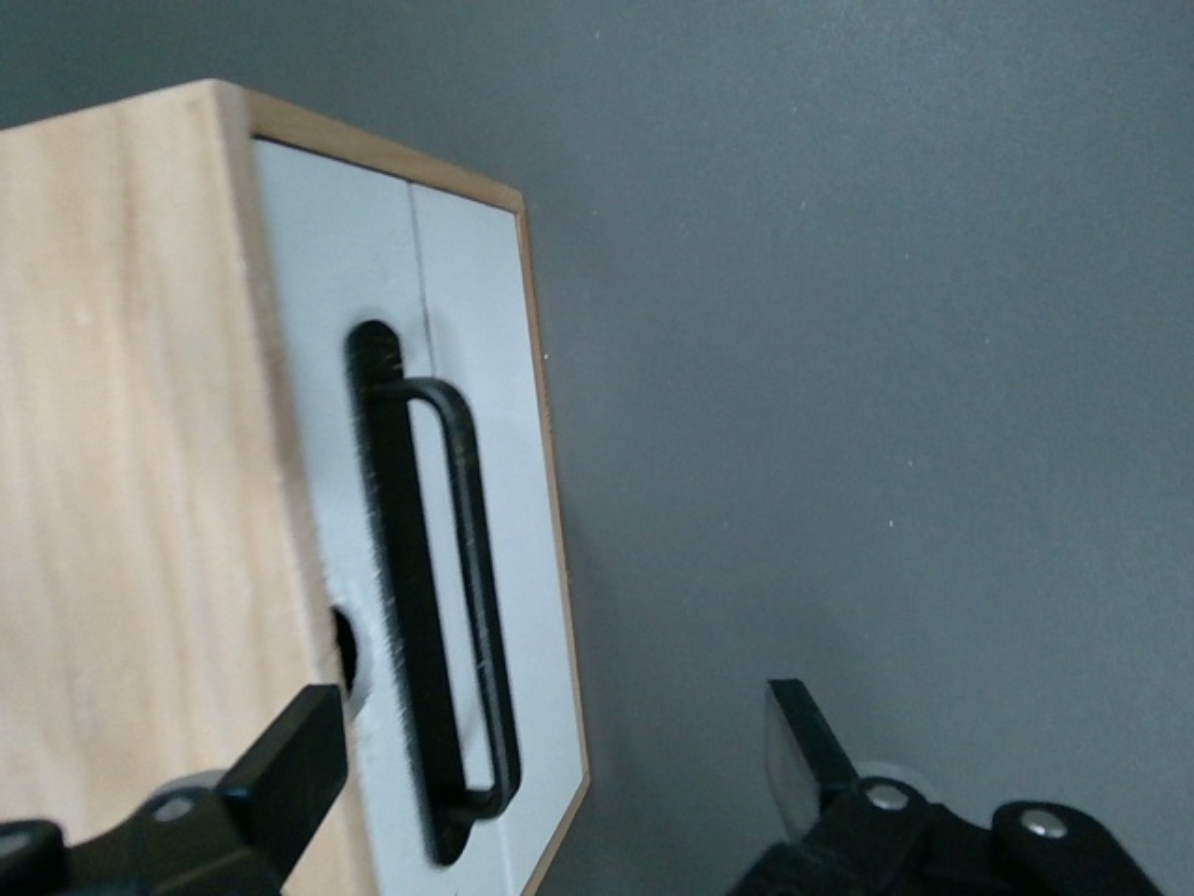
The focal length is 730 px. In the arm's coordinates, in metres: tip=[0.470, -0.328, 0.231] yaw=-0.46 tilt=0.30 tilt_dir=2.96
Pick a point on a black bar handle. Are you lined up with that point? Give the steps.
Black bar handle: pixel (482, 598)
Spot straight below the gripper: (711, 497)
Gap right in the picture ≈ -0.056 m
Gap up in the picture ≈ -0.002 m
Picture right, in the arm's axes = (cos(yaw), sin(yaw)) = (cos(-0.46), sin(-0.46)) = (0.896, -0.444)
Picture up, in the arm's axes = (-sin(yaw), cos(yaw)) = (0.444, 0.896)
Move = gap right · picture right + gap up · picture up = -0.056 · (0.896, -0.444) + (-0.002) · (0.444, 0.896) = (-0.051, 0.023) m
Target = tip + move = (0.470, -0.328) + (-0.051, 0.023) = (0.419, -0.305) m
Distance to move = √((-0.051)² + 0.023²) = 0.056 m
Lined up (within 0.02 m)? 0.056 ≥ 0.02, so no
